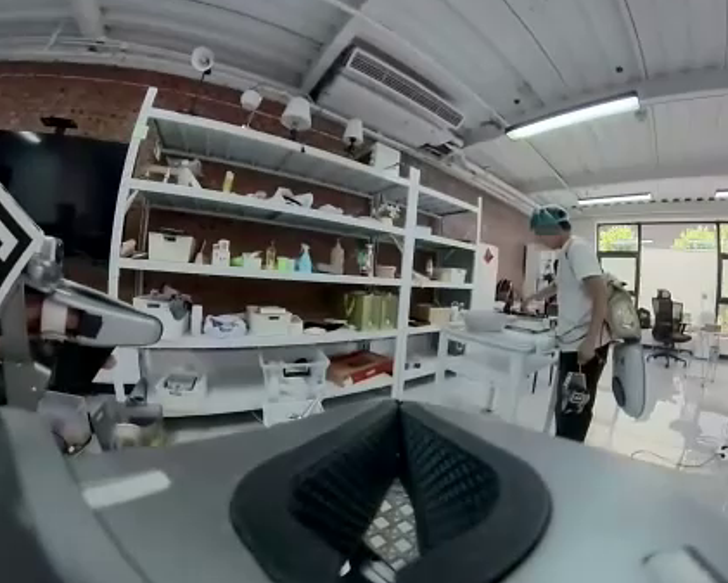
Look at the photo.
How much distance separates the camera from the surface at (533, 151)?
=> About 2706 millimetres.
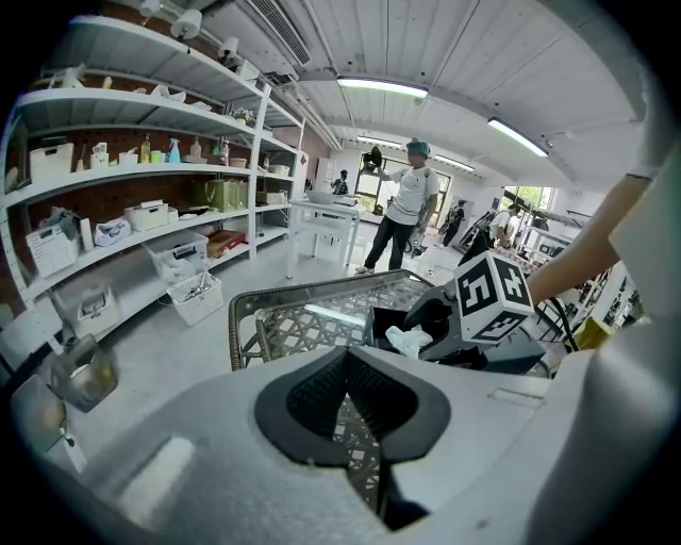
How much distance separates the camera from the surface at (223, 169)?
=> About 1077 millimetres.
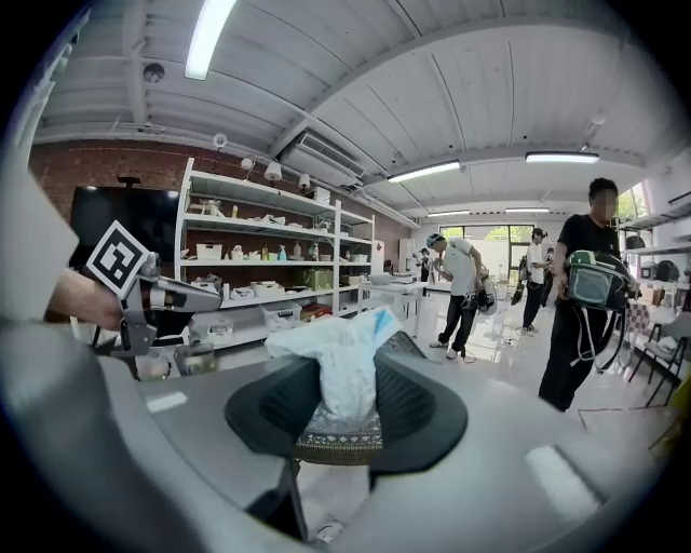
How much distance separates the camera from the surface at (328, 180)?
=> About 2824 millimetres.
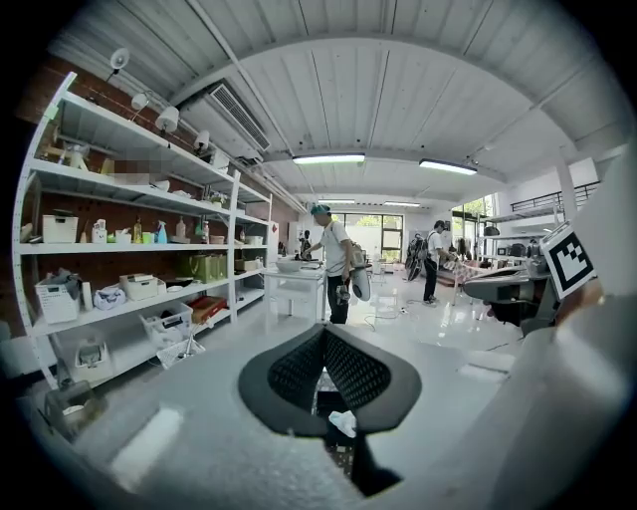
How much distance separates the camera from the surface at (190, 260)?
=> About 1359 millimetres.
